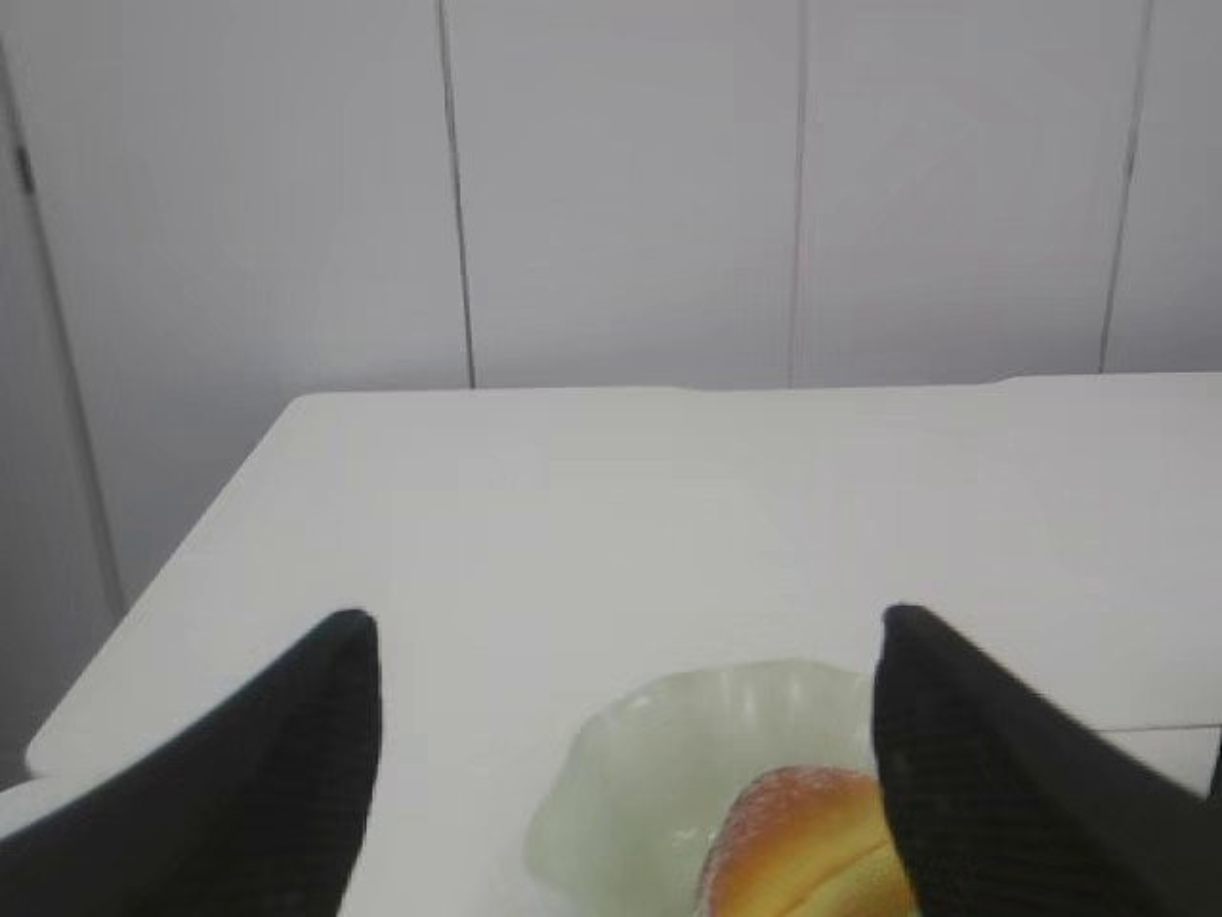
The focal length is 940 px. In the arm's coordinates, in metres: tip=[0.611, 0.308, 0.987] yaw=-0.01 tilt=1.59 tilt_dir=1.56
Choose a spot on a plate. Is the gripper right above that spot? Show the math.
Plate: pixel (631, 784)
Spot straight below the gripper: below the picture
Error right in the picture ≈ 0.012 m
Error up in the picture ≈ 0.221 m
Picture right, in the arm's axes = (cos(yaw), sin(yaw)) = (cos(-0.01), sin(-0.01)) = (1.000, -0.010)
Picture up, in the arm's axes = (-sin(yaw), cos(yaw)) = (0.010, 1.000)
Move = error right × picture right + error up × picture up = 0.012 × (1.000, -0.010) + 0.221 × (0.010, 1.000) = (0.014, 0.221) m
Target = tip + move = (0.611, 0.308) + (0.014, 0.221) = (0.625, 0.529) m
Distance to move = √(0.014² + 0.221²) = 0.221 m
Lined up (within 0.02 m)? 0.221 ≥ 0.02, so no
